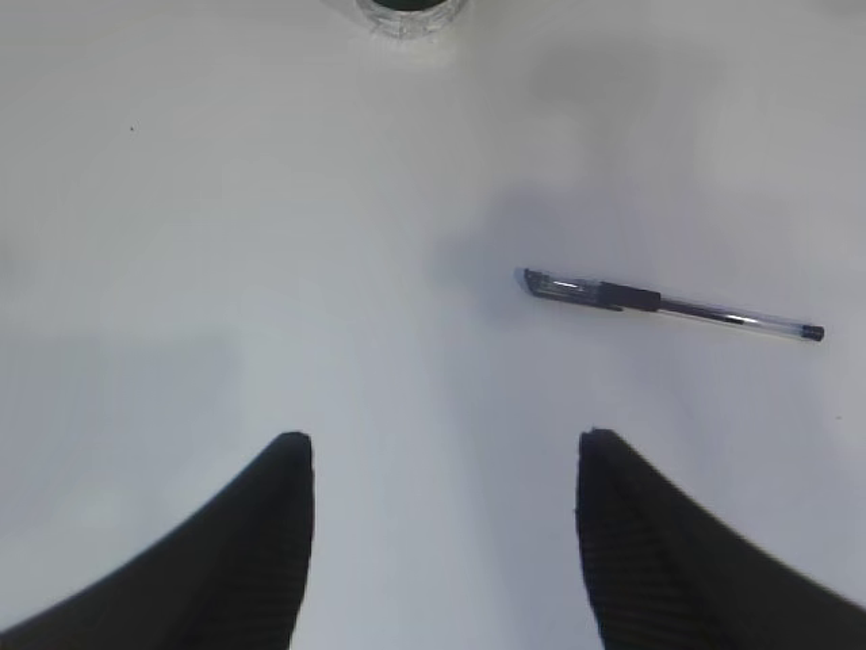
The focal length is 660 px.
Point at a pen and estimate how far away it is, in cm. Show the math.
Position in the image: (612, 297)
Endpoints: (525, 281), (823, 334)
Span in pixels = sqrt((823 - 525)^2 + (334 - 281)^2) = 303 px
Physical span ≈ 14.9 cm
Depth = focal length * physical span / span in pixels = 660 * 14.9 / 303 = 32.5 cm
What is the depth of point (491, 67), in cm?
36.1
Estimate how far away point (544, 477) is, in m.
0.314
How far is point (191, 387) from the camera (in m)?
0.316
